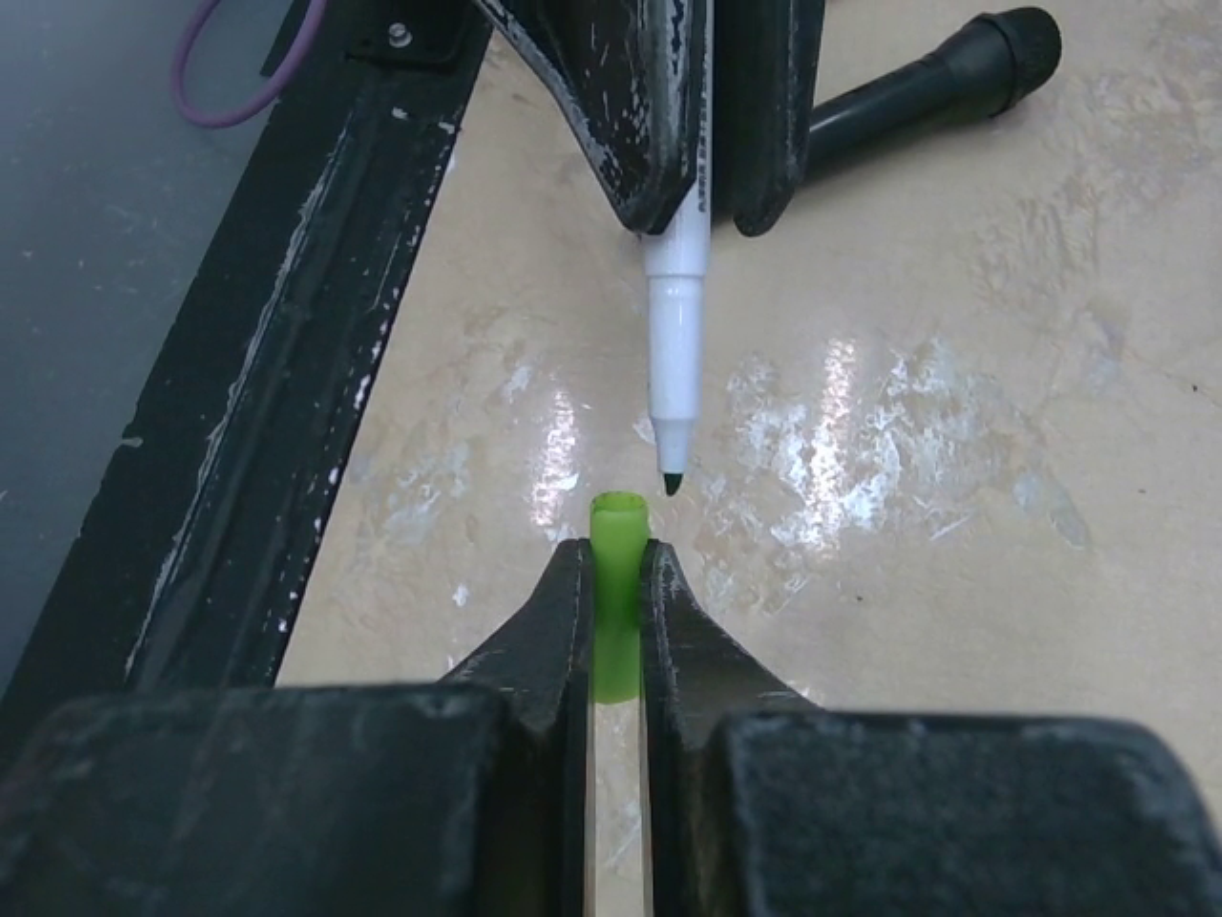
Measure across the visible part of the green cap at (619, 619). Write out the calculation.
Physical size ≈ 4.0 cm
Edge pixels: (619, 491), (619, 702)
Size in the image = 702 - 491 = 211 px
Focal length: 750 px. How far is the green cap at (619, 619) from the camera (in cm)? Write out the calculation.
Distance = focal length * physical size / size in the image = 750 * 4.0 / 211 = 14.2 cm
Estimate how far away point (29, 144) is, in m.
0.433
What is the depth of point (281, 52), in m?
0.448
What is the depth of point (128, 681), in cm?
32.0
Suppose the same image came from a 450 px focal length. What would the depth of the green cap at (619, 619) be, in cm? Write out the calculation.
Distance = focal length * physical size / size in the image = 450 * 4.0 / 211 = 8.5 cm
